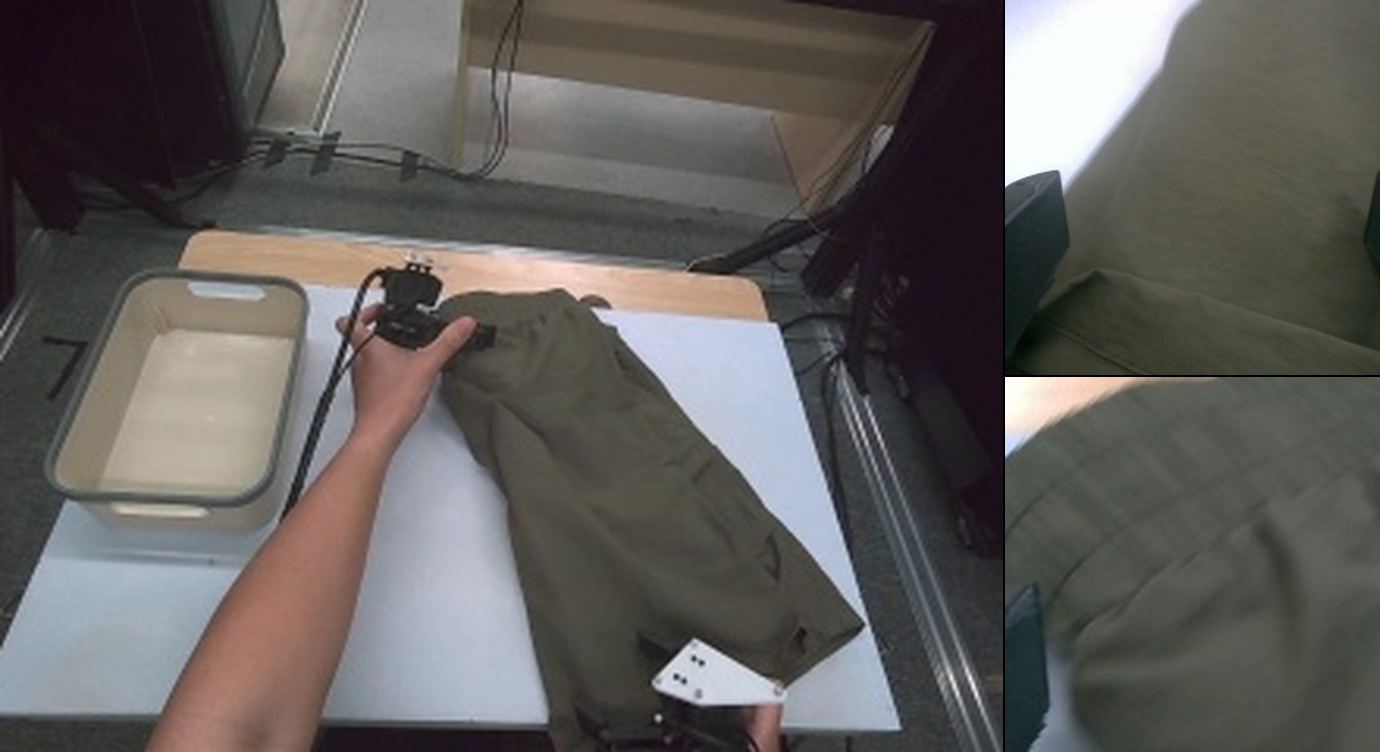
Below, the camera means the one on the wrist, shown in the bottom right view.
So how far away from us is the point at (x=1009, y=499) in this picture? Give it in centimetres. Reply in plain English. The depth of the point at (x=1009, y=499) is 17.0cm.
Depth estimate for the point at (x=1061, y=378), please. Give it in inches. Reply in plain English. Seen from the camera, the point at (x=1061, y=378) lies at a depth of 9.1in.
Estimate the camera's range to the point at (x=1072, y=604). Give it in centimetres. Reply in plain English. Relative to the camera, the point at (x=1072, y=604) sits at a depth of 16.1cm.
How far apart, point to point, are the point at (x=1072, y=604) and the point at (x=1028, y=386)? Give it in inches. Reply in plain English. The distance from the point at (x=1072, y=604) to the point at (x=1028, y=386) is 4.0in.
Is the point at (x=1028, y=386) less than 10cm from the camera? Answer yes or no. no
